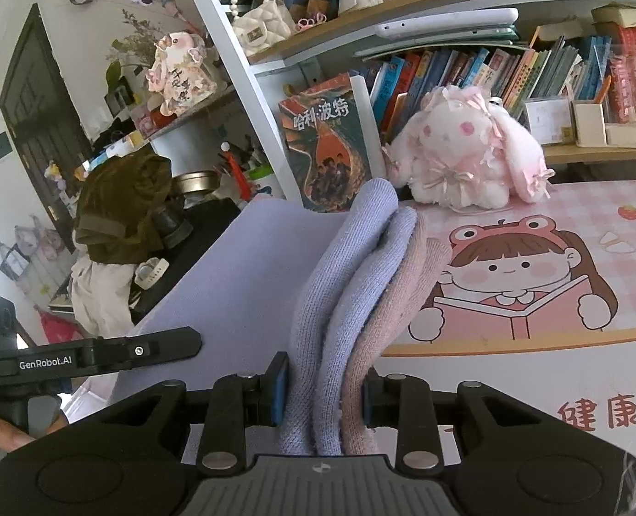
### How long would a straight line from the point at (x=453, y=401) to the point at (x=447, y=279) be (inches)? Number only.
11.0

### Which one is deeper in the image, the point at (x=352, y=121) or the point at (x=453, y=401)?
point at (x=352, y=121)

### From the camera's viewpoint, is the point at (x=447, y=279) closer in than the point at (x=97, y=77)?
yes

